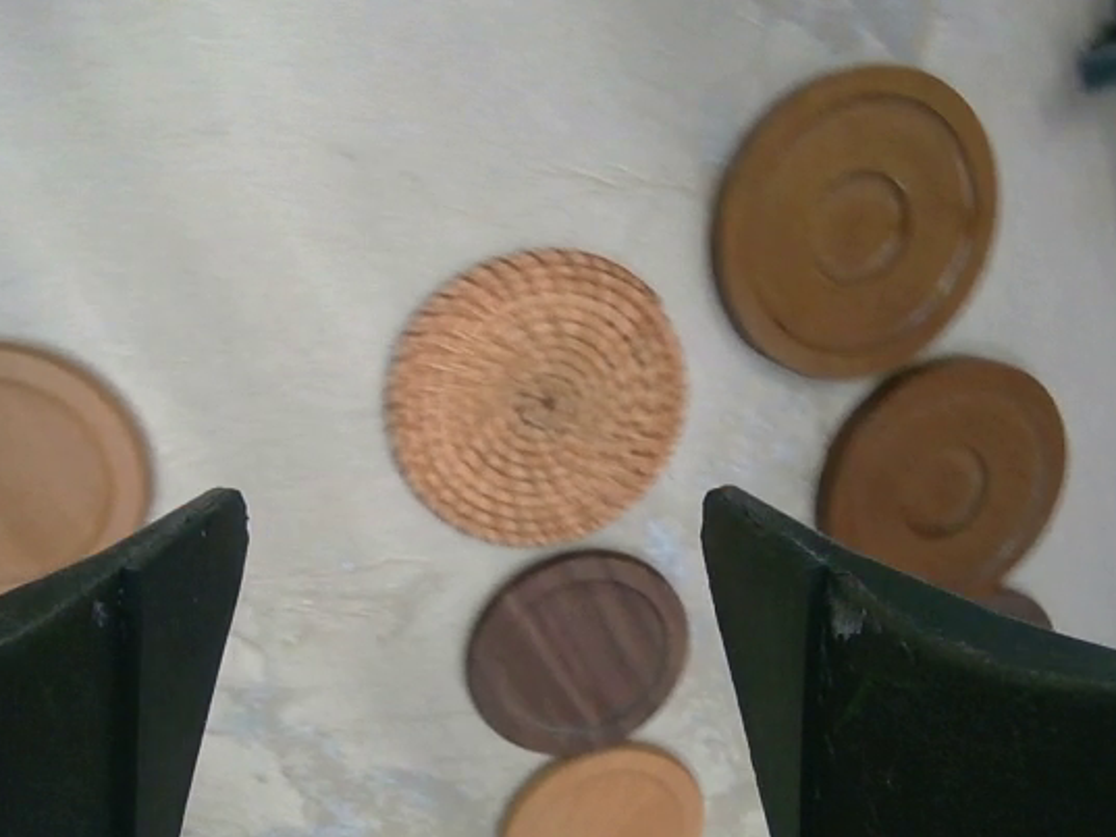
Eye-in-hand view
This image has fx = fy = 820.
Question: Looking at the picture, what's the actual width of the ringed brown coaster located at 537,385?
Answer: 108 mm.

Question: Along the viewing direction, how far away is the ringed brown coaster located at 537,385?
Answer: 286 mm.

Question: Please estimate how far the orange coaster located at 605,825 lies from the ringed brown coaster located at 537,385.
Answer: 197 mm.

